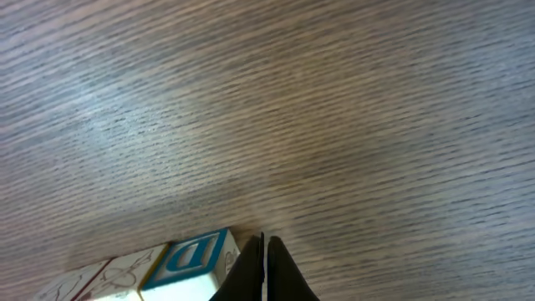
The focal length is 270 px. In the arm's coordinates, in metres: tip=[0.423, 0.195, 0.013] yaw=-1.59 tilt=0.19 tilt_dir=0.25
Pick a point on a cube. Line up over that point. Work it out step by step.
Cube: pixel (186, 278)
Going straight down, the gripper lands at: (267, 216)
Offset right in the picture: about -0.027 m
Offset up in the picture: about -0.011 m
Picture right, in the arm's axes = (cos(yaw), sin(yaw)) = (cos(-1.59), sin(-1.59)) = (-0.019, -1.000)
Picture up, in the arm's axes = (-sin(yaw), cos(yaw)) = (1.000, -0.019)
Move = offset right * picture right + offset up * picture up = -0.027 * (-0.019, -1.000) + (-0.011) * (1.000, -0.019) = (-0.010, 0.027) m
New position = tip + move = (0.423, 0.195) + (-0.010, 0.027) = (0.413, 0.222) m
Distance to move = sqrt((-0.010)^2 + 0.027^2) = 0.029 m
Lined up before the move (within 0.02 m)? 0.029 >= 0.02, so no
